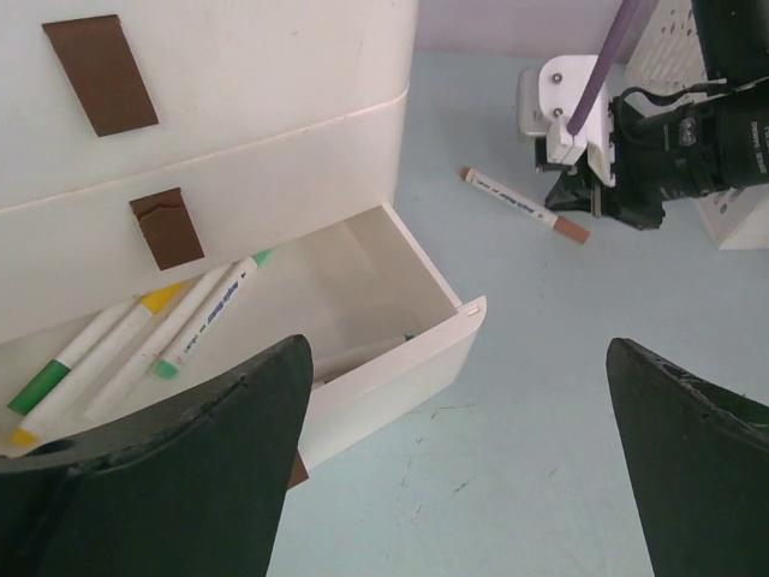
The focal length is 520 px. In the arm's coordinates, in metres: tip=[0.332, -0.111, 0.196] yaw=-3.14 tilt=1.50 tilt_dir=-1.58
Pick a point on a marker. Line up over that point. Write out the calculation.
Marker: pixel (49, 409)
Going straight down, the gripper lands at: (401, 504)
Gap right in the picture ≈ -0.193 m
Gap up in the picture ≈ 0.035 m
Picture right, in the arm's axes = (cos(yaw), sin(yaw)) = (cos(-3.14), sin(-3.14)) = (-1.000, -0.002)
Picture up, in the arm's axes = (-sin(yaw), cos(yaw)) = (0.002, -1.000)
Move = gap right × picture right + gap up × picture up = -0.193 × (-1.000, -0.002) + 0.035 × (0.002, -1.000) = (0.193, -0.035) m
Target = tip + move = (0.332, -0.111) + (0.193, -0.035) = (0.525, -0.146) m
Length of the move = √(0.193² + (-0.035)²) = 0.196 m
Already lined up (within 0.02 m)? 0.196 ≥ 0.02, so no
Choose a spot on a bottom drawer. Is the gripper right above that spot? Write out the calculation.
Bottom drawer: pixel (347, 287)
Going straight down, the gripper lands at: (401, 504)
Gap right in the picture ≈ -0.048 m
Gap up in the picture ≈ 0.139 m
Picture right, in the arm's axes = (cos(yaw), sin(yaw)) = (cos(-3.14), sin(-3.14)) = (-1.000, -0.002)
Picture up, in the arm's axes = (-sin(yaw), cos(yaw)) = (0.002, -1.000)
Move = gap right × picture right + gap up × picture up = -0.048 × (-1.000, -0.002) + 0.139 × (0.002, -1.000) = (0.048, -0.139) m
Target = tip + move = (0.332, -0.111) + (0.048, -0.139) = (0.380, -0.250) m
Length of the move = √(0.048² + (-0.139)²) = 0.147 m
Lined up (within 0.02 m)? 0.147 ≥ 0.02, so no
